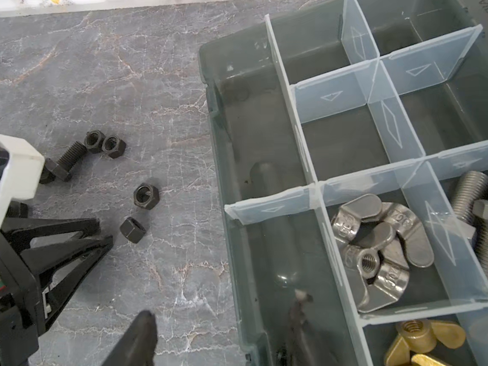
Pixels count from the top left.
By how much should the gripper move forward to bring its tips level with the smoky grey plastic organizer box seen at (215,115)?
16 cm.
